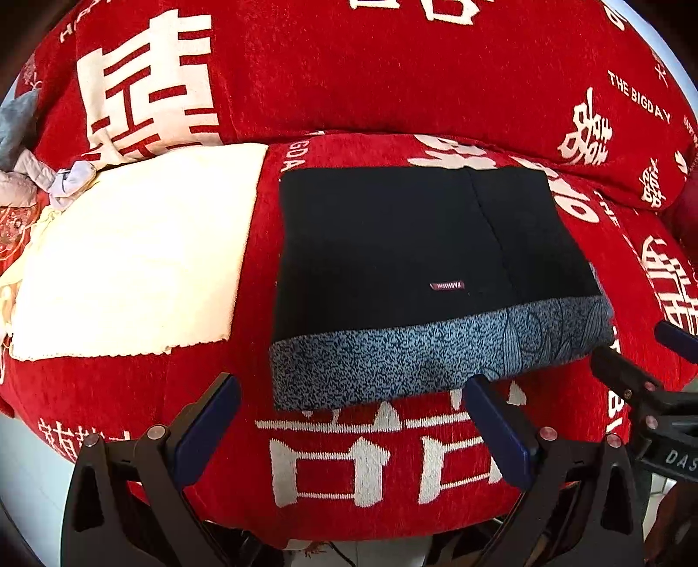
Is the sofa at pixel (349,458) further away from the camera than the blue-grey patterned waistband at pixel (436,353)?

Yes.

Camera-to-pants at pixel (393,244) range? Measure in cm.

17.1 centimeters.

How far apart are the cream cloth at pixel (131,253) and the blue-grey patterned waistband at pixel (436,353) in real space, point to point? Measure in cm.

33.5 centimeters.

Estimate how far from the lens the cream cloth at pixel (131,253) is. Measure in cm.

24.1 centimeters.

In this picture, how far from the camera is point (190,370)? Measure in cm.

19.0 centimeters.

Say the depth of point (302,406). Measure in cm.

12.9 centimeters.

